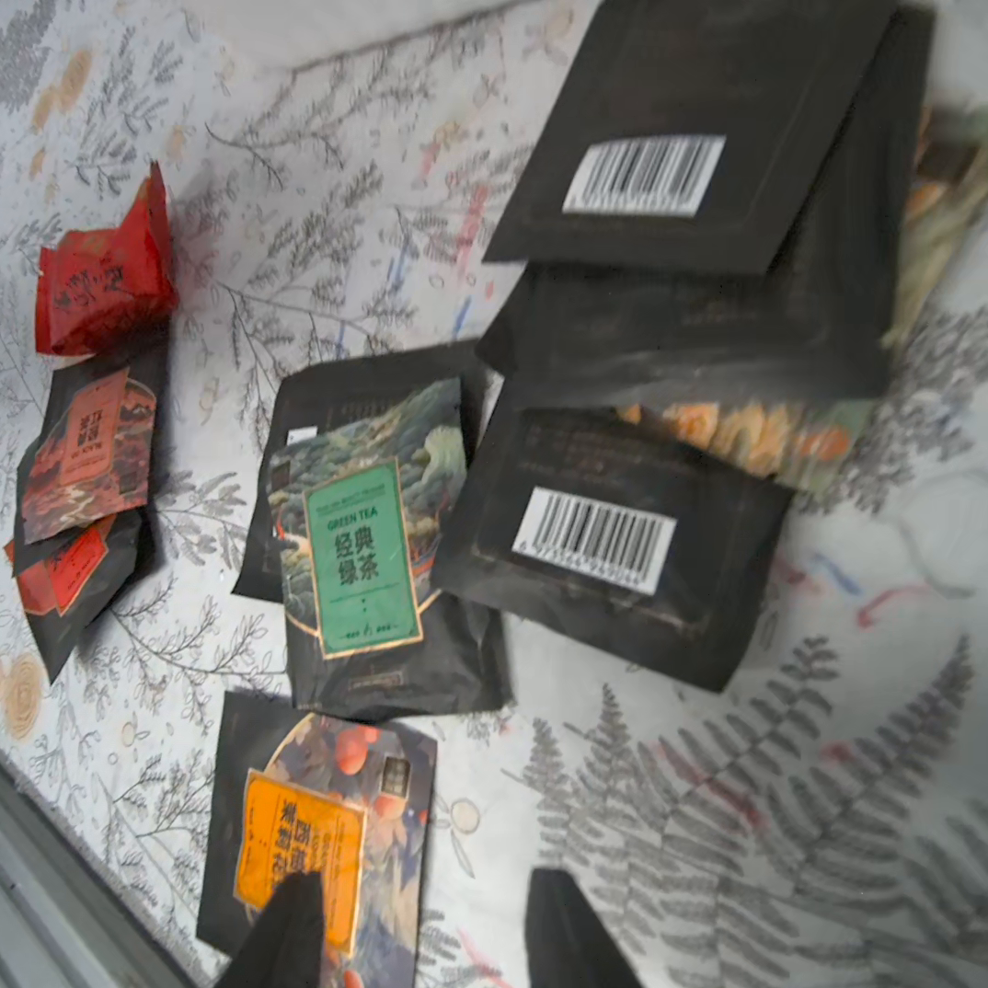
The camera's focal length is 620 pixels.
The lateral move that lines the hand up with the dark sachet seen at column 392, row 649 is 1.0 centimeters to the left.
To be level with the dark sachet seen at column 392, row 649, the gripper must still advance 8.5 centimeters.
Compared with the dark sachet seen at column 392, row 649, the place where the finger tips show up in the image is lower.
